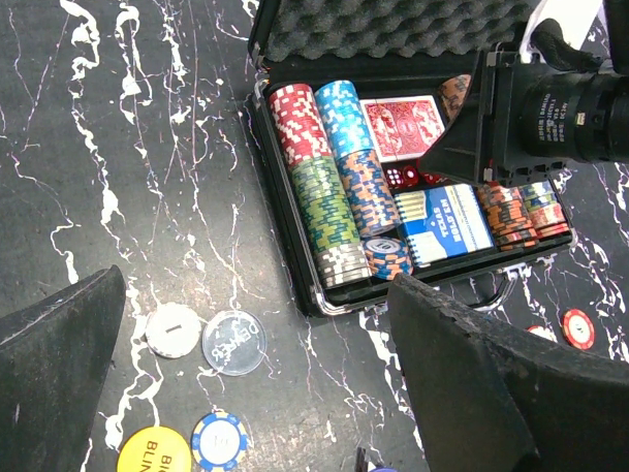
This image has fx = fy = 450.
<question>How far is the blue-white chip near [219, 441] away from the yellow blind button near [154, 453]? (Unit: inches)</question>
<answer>1.8 inches</answer>
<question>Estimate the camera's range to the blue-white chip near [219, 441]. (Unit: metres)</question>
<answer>0.316 metres</answer>
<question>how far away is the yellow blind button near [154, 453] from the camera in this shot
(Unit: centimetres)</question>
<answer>30.0 centimetres</answer>
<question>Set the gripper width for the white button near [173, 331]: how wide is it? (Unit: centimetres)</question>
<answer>3.9 centimetres</answer>
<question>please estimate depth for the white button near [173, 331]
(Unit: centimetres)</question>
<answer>32.5 centimetres</answer>
